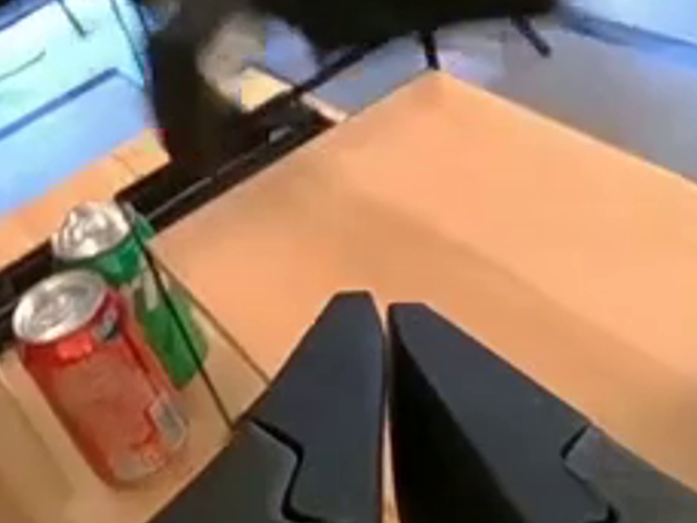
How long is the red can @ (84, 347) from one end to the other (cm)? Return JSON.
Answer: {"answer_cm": 13.0}
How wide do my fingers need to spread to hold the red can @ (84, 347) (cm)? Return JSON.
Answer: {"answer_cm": 5.9}
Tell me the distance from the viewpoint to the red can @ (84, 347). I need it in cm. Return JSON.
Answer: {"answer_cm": 52.8}
